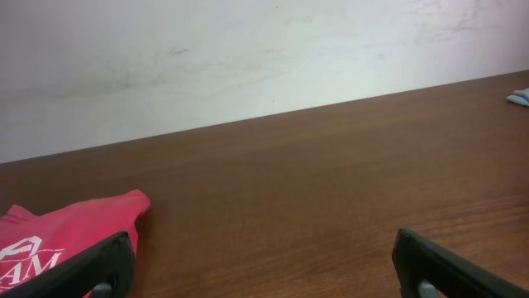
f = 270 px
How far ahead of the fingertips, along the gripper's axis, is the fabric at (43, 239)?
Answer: 14.5 centimetres
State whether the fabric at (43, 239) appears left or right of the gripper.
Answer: Left
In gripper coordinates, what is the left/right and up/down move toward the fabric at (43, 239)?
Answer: Left by 24.2 centimetres, down by 14.3 centimetres
